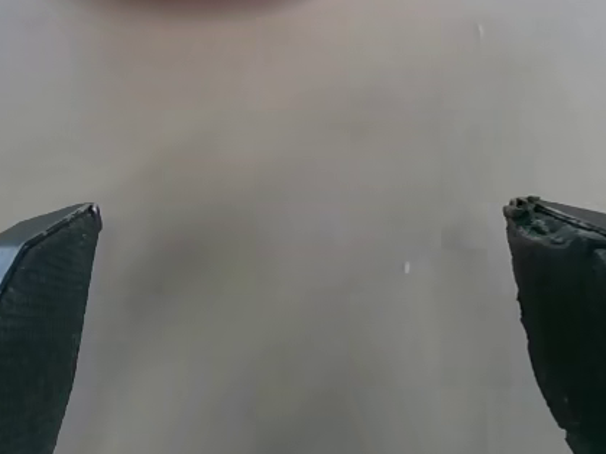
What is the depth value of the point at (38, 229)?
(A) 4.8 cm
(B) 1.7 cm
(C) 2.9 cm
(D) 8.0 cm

(D) 8.0 cm

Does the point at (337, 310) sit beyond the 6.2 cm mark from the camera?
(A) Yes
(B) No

(A) Yes

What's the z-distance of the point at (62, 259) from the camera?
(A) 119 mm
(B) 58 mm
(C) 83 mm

(C) 83 mm

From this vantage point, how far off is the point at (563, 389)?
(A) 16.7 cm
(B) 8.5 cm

(B) 8.5 cm

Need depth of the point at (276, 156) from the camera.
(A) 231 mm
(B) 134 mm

(B) 134 mm

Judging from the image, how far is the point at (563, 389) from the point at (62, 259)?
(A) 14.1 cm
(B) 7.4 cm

(B) 7.4 cm

